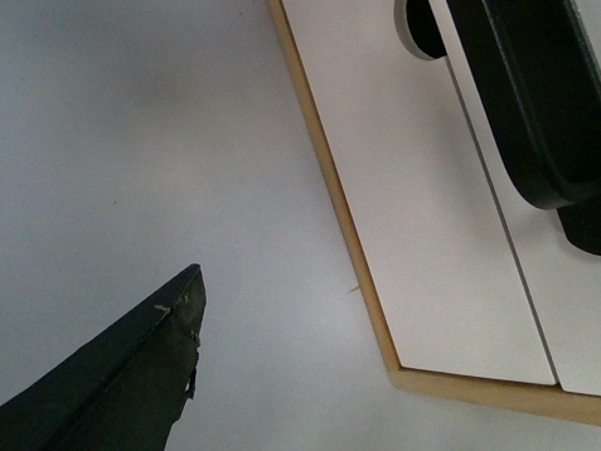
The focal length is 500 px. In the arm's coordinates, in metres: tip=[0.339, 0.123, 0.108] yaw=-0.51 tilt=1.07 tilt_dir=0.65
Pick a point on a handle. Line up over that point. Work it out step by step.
Handle: pixel (524, 58)
Going straight down, the gripper lands at: (155, 331)
Offset right in the image ≈ 0.046 m
Offset up in the image ≈ 0.070 m
Image right, in the arm's axes = (cos(yaw), sin(yaw)) = (cos(-0.51), sin(-0.51)) = (0.873, -0.488)
Image up, in the arm's axes = (-sin(yaw), cos(yaw)) = (0.488, 0.873)
Move = offset right · image right + offset up · image up = 0.046 · (0.873, -0.488) + 0.070 · (0.488, 0.873) = (0.074, 0.039) m
Target = tip + move = (0.339, 0.123) + (0.074, 0.039) = (0.413, 0.162) m
Distance to move = √(0.074² + 0.039²) = 0.084 m
Lined up to begin with (within 0.02 m)? 0.084 ≥ 0.02, so no
